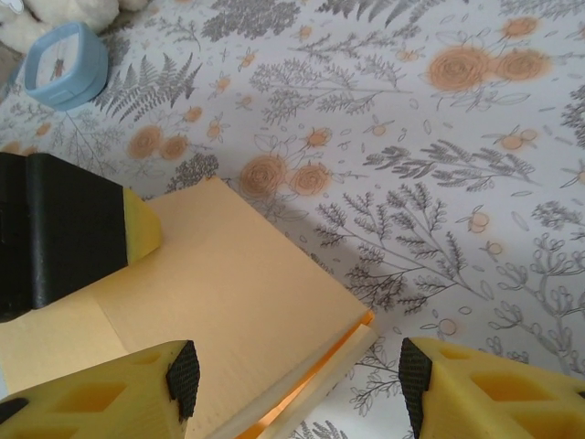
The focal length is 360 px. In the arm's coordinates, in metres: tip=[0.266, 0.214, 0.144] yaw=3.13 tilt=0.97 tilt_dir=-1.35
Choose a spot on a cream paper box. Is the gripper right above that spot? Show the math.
Cream paper box: pixel (279, 331)
Going straight down, the gripper lands at: (373, 383)
Offset right in the image: about -0.029 m
Offset up in the image: about 0.019 m
Image right, in the arm's axes = (cos(yaw), sin(yaw)) = (cos(3.13), sin(3.13)) = (-1.000, 0.012)
Image up, in the arm's axes = (-sin(yaw), cos(yaw)) = (-0.012, -1.000)
Move = offset right * image right + offset up * image up = -0.029 * (-1.000, 0.012) + 0.019 * (-0.012, -1.000) = (0.029, -0.019) m
New position = tip + move = (0.266, 0.214) + (0.029, -0.019) = (0.295, 0.195) m
Length of the move = sqrt(0.029^2 + (-0.019)^2) = 0.035 m
Lined up (within 0.02 m)? 0.035 >= 0.02, so no
